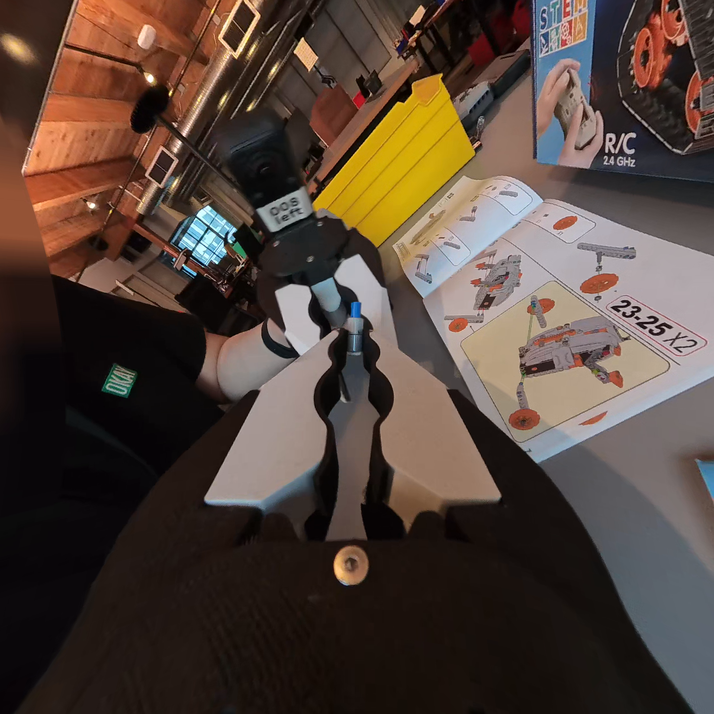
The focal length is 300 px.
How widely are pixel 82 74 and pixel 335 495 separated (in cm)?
590.6

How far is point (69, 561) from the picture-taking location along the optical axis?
0.772ft

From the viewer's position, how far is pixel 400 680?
0.128 feet

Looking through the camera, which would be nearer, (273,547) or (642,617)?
(273,547)

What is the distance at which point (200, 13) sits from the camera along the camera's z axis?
461.9 centimetres

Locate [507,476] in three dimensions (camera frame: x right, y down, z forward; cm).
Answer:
(3.4, 2.7, 6.8)

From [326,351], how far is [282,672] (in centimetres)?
8.7

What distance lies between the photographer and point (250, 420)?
0.084 meters

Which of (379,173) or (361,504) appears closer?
(361,504)

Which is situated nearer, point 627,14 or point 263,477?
point 263,477

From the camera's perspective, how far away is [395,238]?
0.454m

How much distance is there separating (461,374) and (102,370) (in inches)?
14.17

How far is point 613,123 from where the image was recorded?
0.171m

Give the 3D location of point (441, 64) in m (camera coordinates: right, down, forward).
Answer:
(1.237, -4.291, 4.400)

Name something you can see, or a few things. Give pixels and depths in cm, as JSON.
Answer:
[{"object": "grey holed beam", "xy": [354, 342], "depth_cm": 13.8}, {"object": "yellow bin", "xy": [398, 166], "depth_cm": 41.0}, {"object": "grey table", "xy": [625, 530], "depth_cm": 11.1}, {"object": "blue pin", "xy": [355, 309], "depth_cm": 14.0}, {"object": "kit box", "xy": [618, 77], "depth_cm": 15.9}, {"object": "open instruction booklet", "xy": [579, 328], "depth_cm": 16.6}]

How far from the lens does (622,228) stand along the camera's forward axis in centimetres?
18.0

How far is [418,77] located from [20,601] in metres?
6.660

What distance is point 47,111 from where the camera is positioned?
3.365 m
